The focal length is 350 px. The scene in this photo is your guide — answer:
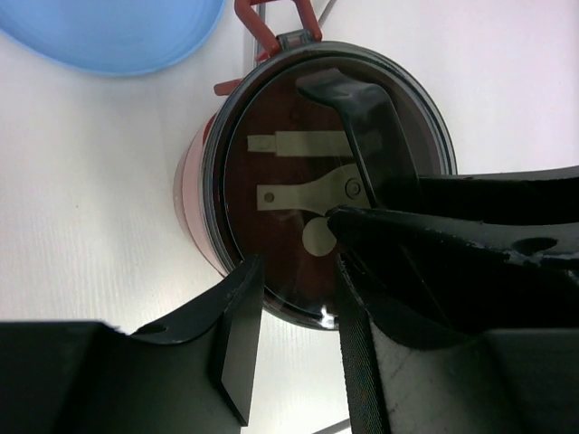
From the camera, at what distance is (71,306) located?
28.3cm

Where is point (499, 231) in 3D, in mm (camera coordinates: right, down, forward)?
(57, 4, 98)

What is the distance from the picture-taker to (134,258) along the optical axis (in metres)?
0.30

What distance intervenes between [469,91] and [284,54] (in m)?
0.39

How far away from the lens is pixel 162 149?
30.7cm

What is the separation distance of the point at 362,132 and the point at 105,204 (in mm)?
241

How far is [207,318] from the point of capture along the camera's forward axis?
8.1 centimetres

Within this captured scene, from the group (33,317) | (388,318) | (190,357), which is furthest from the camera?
(33,317)

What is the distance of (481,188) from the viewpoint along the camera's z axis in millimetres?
136

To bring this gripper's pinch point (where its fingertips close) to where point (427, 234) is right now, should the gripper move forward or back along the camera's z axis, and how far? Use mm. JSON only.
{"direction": "back", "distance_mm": 41}

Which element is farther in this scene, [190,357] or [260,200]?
[260,200]

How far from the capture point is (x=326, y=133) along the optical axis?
173mm

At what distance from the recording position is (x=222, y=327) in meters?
0.08

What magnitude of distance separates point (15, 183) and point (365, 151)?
0.891 ft

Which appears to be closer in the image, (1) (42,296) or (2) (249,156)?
(2) (249,156)

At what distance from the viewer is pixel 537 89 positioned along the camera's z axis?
51.3 cm

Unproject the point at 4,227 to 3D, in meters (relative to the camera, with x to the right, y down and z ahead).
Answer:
(-0.218, 0.007, 0.263)

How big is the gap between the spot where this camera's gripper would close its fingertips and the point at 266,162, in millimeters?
51

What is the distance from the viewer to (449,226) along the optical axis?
0.11m

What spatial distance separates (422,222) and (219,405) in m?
0.08

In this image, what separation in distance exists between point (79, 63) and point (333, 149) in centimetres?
22.0

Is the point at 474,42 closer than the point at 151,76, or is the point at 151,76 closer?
the point at 151,76

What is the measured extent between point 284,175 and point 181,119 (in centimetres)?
18.4

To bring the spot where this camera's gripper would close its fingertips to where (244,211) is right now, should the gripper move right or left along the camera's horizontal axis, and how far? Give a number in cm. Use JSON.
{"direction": "left", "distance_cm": 2.4}

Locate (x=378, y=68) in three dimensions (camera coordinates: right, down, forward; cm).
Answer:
(4.2, -7.5, 17.6)

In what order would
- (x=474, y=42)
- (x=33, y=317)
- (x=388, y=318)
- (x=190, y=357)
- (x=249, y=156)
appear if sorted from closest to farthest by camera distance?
(x=190, y=357) → (x=388, y=318) → (x=249, y=156) → (x=33, y=317) → (x=474, y=42)

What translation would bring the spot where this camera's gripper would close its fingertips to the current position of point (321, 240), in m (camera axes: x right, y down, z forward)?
(0.013, -0.008, 0.027)
